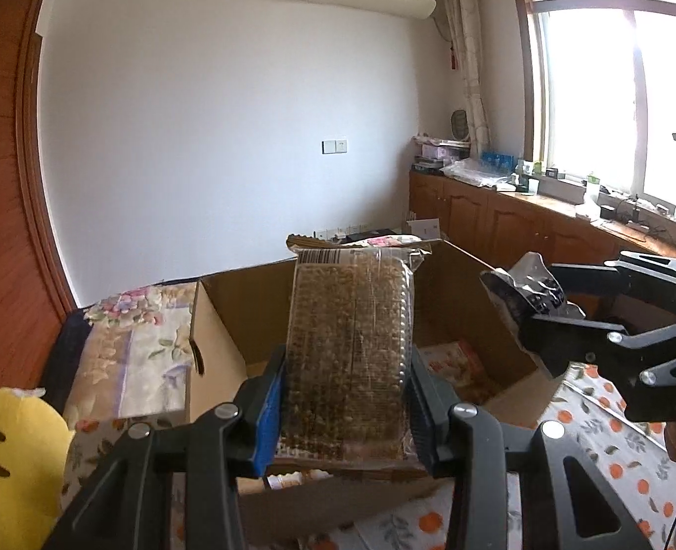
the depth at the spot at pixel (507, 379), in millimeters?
approx. 280 mm
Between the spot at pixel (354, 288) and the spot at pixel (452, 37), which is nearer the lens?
the spot at pixel (354, 288)
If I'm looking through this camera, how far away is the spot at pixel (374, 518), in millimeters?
approx. 184 mm
